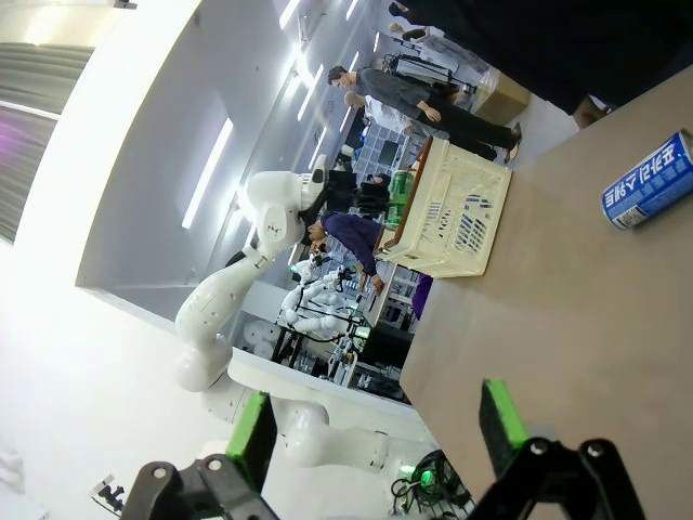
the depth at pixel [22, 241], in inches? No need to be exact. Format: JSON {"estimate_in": 61}
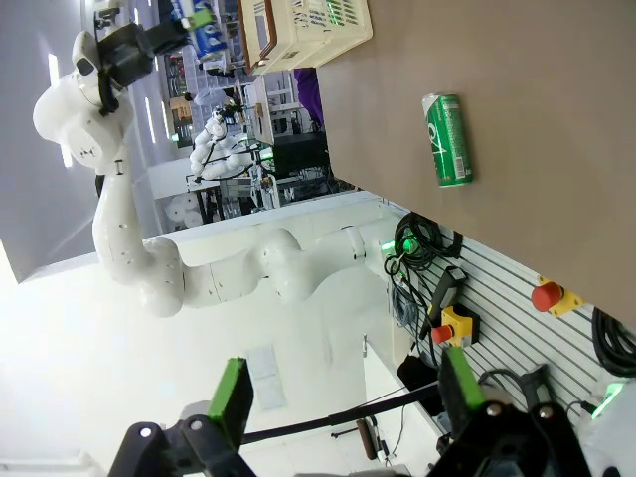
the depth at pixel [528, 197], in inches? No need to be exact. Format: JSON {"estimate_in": 15}
